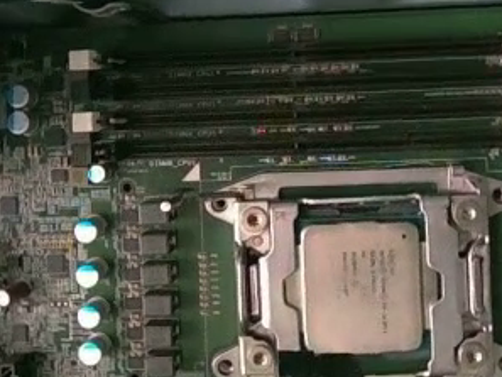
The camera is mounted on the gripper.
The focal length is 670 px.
**how far the cpu at (362, 289) from the cover at (271, 296)
Use centimetres.**
3 centimetres

**Camera-to-cpu at (362, 289) range? Use centimetres.**
22 centimetres

**Could you tell me whether the cpu at (362, 289) would fit into a gap 2 centimetres wide?**
no

**For this image, determine the depth of the cover at (271, 296). Use centimetres.**
22 centimetres

